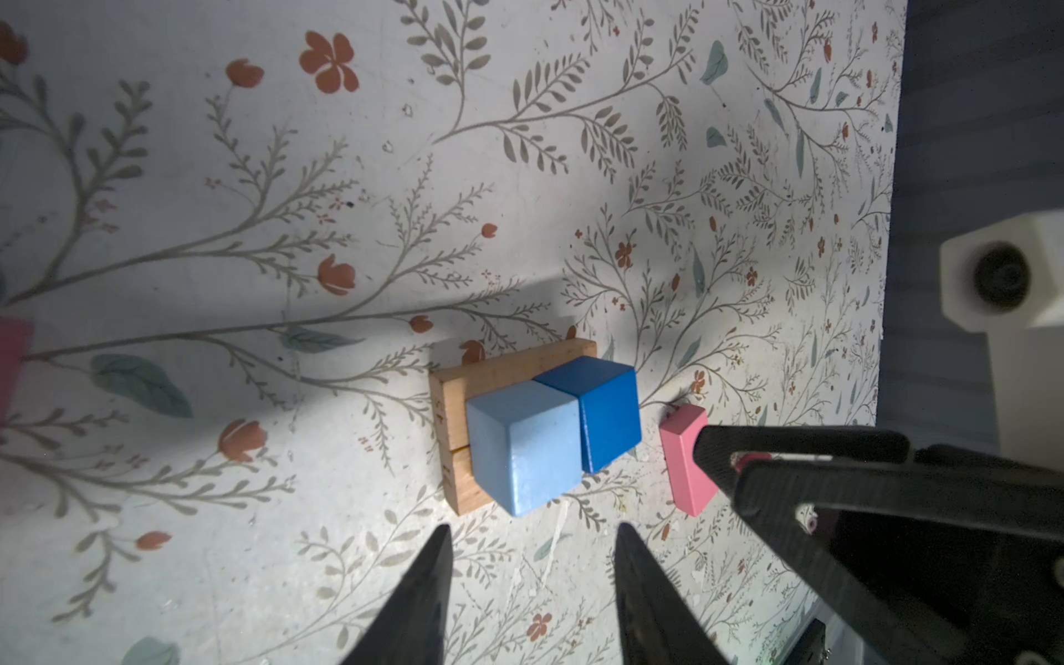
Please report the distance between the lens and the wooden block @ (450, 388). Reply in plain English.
13.3 cm or so.
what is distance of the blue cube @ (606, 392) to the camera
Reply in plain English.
I'd estimate 13.7 cm.
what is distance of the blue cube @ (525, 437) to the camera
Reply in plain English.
Roughly 11.7 cm from the viewpoint.
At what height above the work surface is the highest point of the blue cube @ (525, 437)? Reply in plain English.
It reaches 4.4 cm.
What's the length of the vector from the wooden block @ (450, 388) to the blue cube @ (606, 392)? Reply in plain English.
Close to 5.6 cm.
